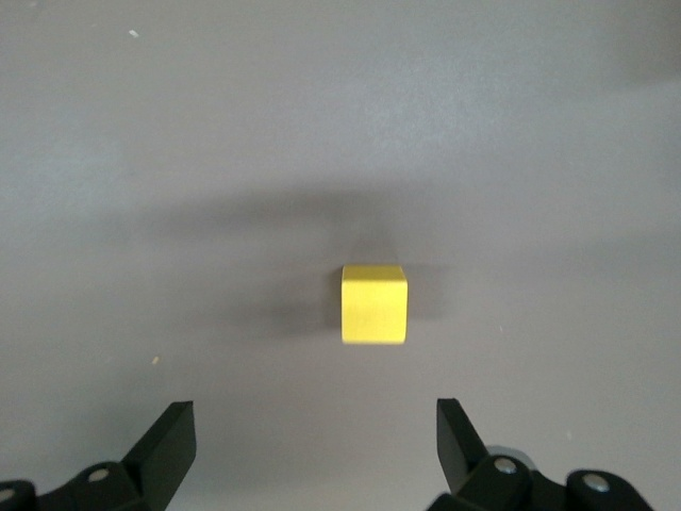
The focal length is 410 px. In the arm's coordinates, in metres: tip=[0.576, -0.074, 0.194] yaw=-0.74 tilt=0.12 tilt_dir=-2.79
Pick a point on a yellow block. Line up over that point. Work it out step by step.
Yellow block: pixel (375, 290)
Going straight down, the gripper lands at: (341, 275)
Offset right in the image ≈ 0.028 m
Offset up in the image ≈ -0.001 m
Image right, in the arm's axes = (cos(yaw), sin(yaw)) = (cos(-0.74), sin(-0.74)) = (0.738, -0.674)
Image up, in the arm's axes = (-sin(yaw), cos(yaw)) = (0.674, 0.738)
Move = offset right · image right + offset up · image up = 0.028 · (0.738, -0.674) + (-0.001) · (0.674, 0.738) = (0.020, -0.020) m
Target = tip + move = (0.576, -0.074) + (0.020, -0.020) = (0.596, -0.094) m
Distance to move = √(0.020² + (-0.020)²) = 0.028 m
Lined up before the move (within 0.02 m)? 0.028 ≥ 0.02, so no
